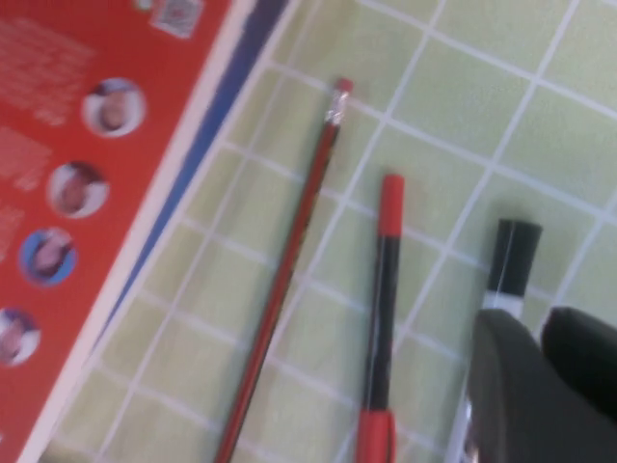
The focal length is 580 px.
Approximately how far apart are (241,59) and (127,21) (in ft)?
0.15

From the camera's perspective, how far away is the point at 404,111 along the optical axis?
0.25 m

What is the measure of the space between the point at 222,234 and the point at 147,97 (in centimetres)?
6.6

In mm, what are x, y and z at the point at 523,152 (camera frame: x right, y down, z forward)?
(91, -35, 240)

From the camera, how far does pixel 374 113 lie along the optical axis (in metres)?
0.25

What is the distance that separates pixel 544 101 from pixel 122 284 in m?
0.19

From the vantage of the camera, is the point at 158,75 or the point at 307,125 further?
the point at 307,125

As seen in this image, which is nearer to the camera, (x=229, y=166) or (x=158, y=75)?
(x=158, y=75)

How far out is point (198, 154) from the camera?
246mm

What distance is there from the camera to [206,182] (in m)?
0.26

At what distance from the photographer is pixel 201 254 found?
262 mm

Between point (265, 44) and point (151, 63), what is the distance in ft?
0.15

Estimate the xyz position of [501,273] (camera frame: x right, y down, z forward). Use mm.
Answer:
(80, 14, 234)

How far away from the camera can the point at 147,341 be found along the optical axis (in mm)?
267

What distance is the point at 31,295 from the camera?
24.5cm

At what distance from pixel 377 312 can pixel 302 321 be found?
0.03m

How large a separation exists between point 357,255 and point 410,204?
31mm

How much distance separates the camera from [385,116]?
248 millimetres

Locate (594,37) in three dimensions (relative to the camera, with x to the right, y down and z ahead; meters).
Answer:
(0.117, -0.080, 0.234)

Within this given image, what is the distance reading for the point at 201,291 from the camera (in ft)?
0.86
